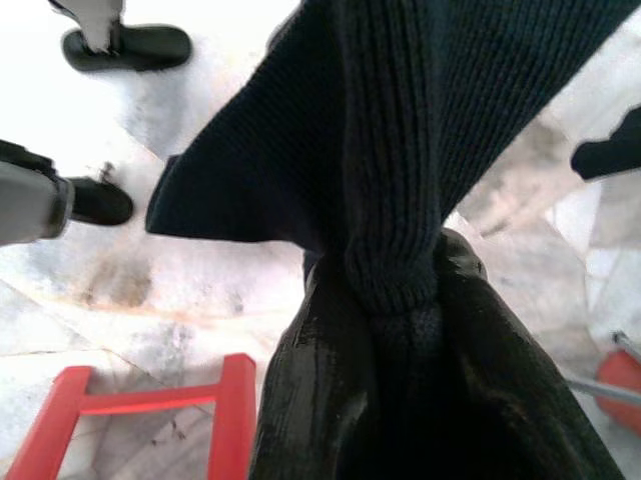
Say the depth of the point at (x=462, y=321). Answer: 2.5 inches
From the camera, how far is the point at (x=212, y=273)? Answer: 29.5 inches
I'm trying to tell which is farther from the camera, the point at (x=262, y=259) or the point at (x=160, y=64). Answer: the point at (x=262, y=259)
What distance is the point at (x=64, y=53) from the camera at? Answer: 24.8 inches
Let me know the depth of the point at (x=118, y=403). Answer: 24.4 inches
